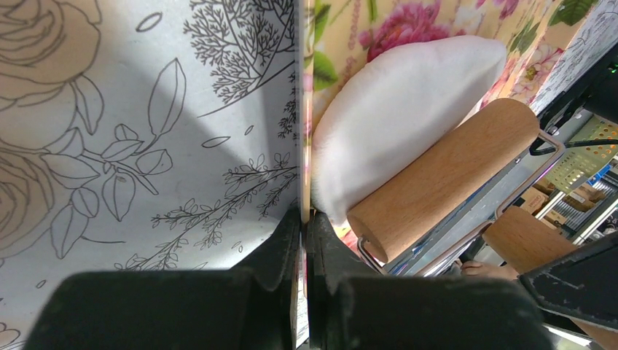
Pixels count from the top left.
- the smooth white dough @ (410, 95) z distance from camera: 124 mm
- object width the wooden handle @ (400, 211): 30 mm
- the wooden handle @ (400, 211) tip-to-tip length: 106 mm
